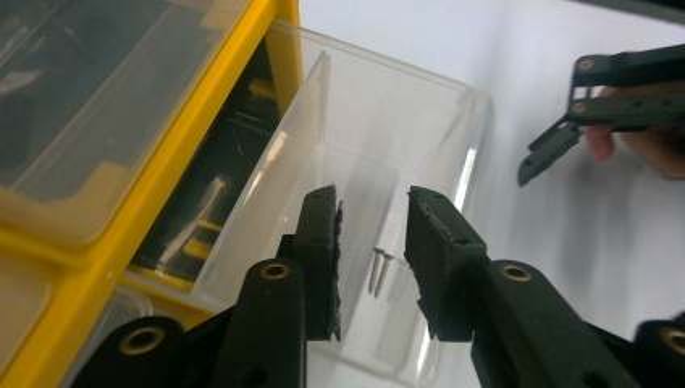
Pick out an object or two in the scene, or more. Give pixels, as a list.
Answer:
- clear drawer [420,138]

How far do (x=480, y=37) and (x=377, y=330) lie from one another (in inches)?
10.11

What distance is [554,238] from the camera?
234 mm

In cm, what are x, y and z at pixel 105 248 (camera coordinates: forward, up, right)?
(9.5, -1.5, -6.5)

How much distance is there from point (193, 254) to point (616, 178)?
11.56 inches

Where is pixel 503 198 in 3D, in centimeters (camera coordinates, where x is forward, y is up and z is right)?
(24.5, -0.3, 11.2)

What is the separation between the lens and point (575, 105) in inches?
7.10

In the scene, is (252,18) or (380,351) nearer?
(252,18)

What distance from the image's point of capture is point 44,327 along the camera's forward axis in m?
0.09

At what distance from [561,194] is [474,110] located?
14.8 cm

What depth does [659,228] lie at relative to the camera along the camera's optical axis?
23.9cm

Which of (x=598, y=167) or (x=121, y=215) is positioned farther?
(x=598, y=167)

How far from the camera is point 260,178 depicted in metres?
0.14

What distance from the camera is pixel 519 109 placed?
275mm

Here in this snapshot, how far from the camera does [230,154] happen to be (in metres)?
0.23

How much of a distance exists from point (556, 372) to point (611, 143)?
7.95 inches

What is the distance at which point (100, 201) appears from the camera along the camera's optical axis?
0.10 metres

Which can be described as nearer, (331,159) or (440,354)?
(440,354)
